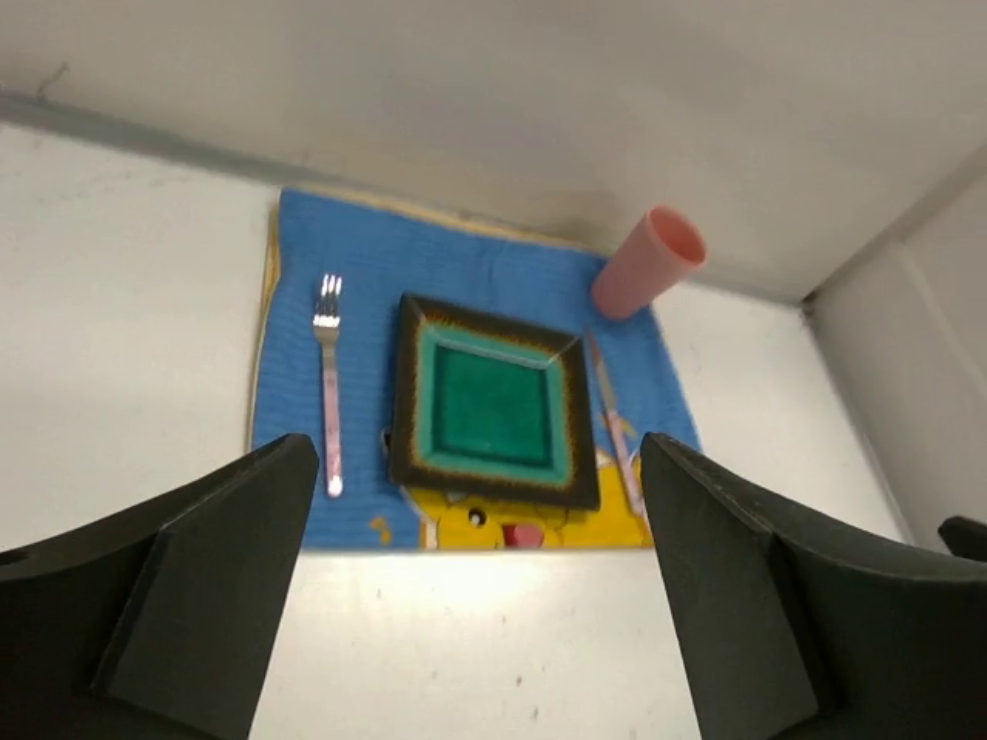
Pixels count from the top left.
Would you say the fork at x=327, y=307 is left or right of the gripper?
left

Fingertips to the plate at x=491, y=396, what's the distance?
444 mm

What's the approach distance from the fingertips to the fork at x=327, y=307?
326 mm

